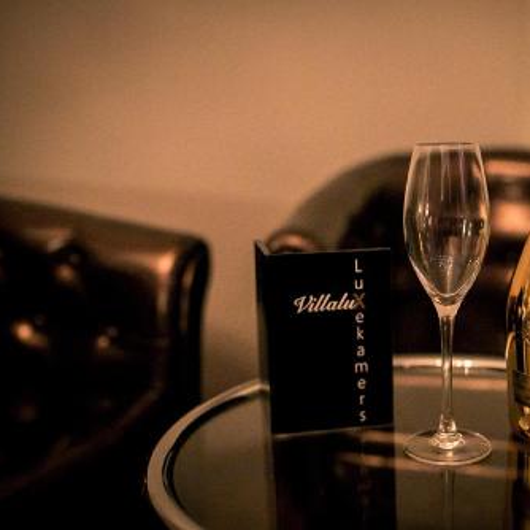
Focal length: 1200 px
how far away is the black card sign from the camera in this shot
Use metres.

0.976 m.

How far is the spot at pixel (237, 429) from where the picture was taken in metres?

1.037 m.

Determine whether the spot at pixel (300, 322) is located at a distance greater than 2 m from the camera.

No.

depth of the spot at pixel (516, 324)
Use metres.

0.964 m.

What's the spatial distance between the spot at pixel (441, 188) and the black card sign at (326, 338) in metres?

0.165 m.

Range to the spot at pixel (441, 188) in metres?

0.903 m.

